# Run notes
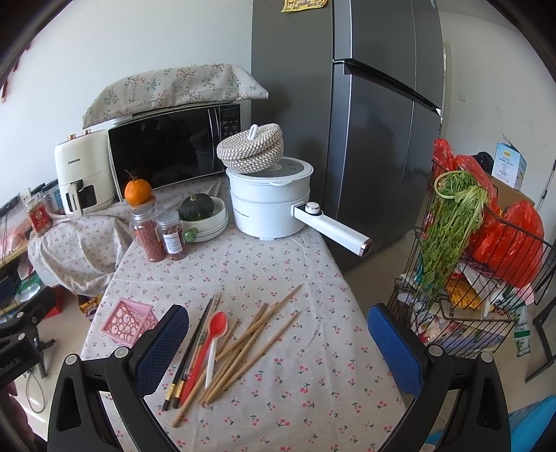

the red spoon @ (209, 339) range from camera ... 33 cm
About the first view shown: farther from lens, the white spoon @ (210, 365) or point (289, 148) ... Point (289, 148)
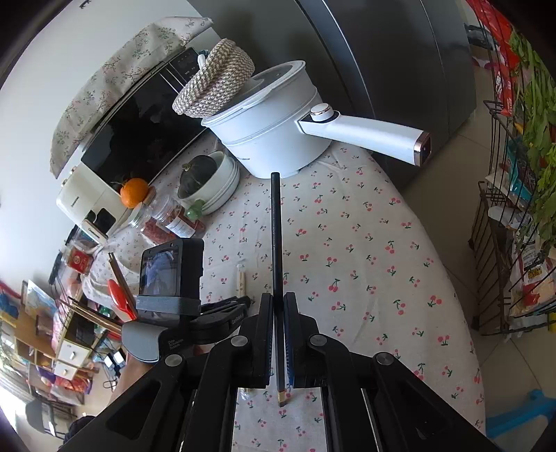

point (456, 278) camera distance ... 41 cm
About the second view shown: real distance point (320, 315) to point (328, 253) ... 9 cm
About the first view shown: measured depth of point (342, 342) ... 34 cm
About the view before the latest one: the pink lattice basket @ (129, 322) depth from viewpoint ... 29 cm
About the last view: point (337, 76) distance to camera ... 35 cm
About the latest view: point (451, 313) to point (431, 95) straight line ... 62 cm
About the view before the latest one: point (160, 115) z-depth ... 49 cm
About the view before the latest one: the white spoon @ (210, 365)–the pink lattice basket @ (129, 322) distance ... 17 cm
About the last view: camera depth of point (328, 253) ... 29 cm
